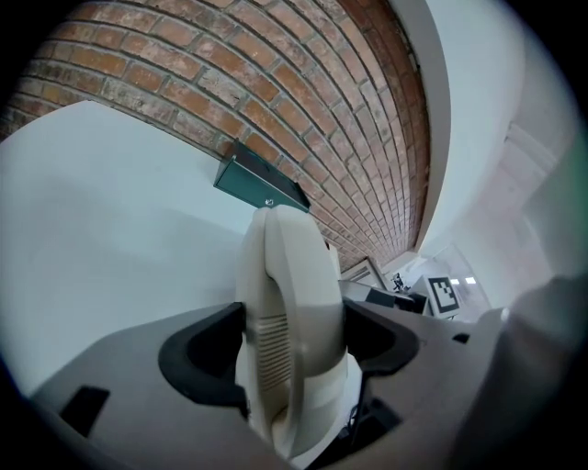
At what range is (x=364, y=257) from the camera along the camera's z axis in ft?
4.68

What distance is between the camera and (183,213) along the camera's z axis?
175 mm

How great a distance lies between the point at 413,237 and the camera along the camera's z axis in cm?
159.0

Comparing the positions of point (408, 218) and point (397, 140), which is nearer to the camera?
point (397, 140)

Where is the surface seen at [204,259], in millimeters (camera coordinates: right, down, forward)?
(-119, 31, 165)

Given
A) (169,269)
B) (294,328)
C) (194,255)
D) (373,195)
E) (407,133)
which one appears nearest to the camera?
(294,328)

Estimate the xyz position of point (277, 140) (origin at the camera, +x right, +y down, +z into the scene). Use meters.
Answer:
(-0.047, -0.269, 0.345)

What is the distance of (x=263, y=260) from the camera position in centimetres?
8.3

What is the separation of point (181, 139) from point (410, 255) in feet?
10.22

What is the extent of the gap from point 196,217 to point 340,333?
0.23 meters

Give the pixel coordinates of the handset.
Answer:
(292, 330)

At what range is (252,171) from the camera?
0.26 metres

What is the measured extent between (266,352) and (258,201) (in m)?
0.30

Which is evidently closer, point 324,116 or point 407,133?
point 324,116

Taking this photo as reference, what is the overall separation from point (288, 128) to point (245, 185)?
0.21 m

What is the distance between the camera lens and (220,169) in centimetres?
27.8

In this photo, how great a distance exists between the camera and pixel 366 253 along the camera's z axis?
1357 millimetres

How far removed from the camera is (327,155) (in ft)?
1.39
